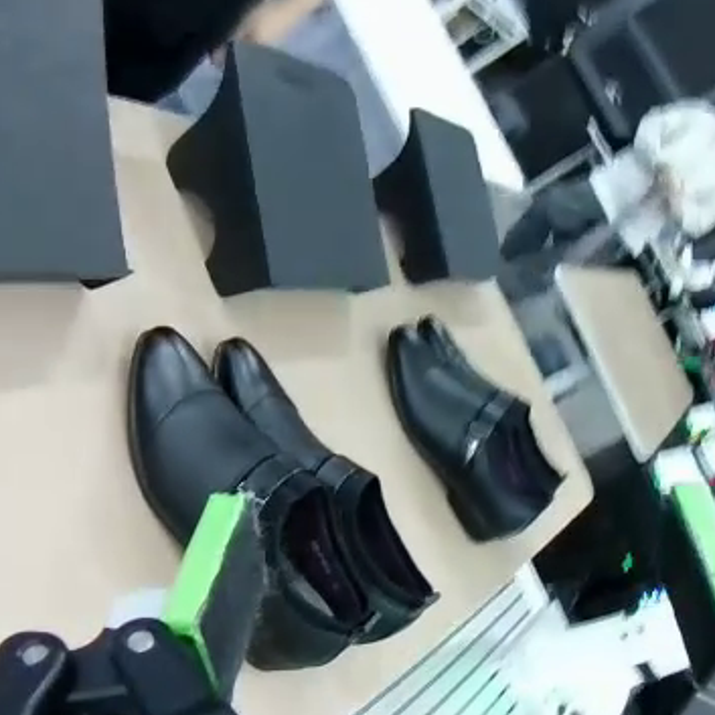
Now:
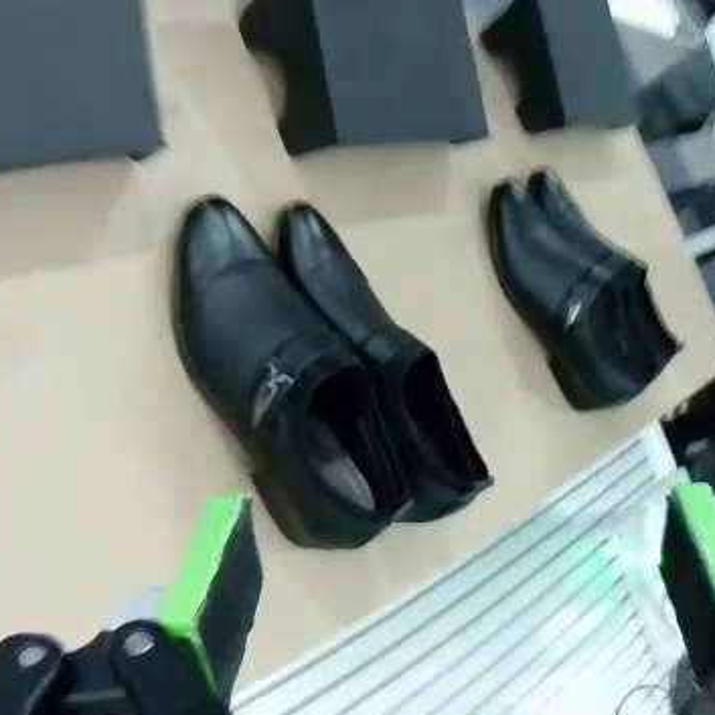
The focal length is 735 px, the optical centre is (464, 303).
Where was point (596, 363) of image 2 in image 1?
[494, 495]
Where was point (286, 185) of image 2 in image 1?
[218, 322]
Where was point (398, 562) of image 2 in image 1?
[344, 682]
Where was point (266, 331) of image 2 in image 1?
[230, 458]
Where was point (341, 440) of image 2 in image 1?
[296, 564]
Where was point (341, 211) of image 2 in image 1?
[268, 349]
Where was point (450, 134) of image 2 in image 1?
[355, 280]
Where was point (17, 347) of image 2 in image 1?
out of view
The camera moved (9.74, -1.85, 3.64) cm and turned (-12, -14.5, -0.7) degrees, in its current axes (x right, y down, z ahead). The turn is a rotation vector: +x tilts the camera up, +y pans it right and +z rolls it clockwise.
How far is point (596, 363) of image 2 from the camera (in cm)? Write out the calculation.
In image 1: (494, 495)
Lens distortion: small
Corrected for the turn = (494, 495) rotated by (12, 14.5, 0.7) degrees = (681, 342)
Shift in x = 681 - 596 = 85 px
Pixels from centre = 681 - 464 = 217 px
Depth = (focal length · move right - pixels from centre · move ahead) / shift = (735 · 9.74 - 217 · 3.64) / 85 = (7158.9 - 789.88) / 85 = 6369.02 / 85 = 74.9 cm
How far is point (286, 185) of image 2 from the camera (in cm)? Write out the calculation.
In image 1: (218, 322)
Lens distortion: too large to triangulate
Estimated depth ≈ 61.5 cm
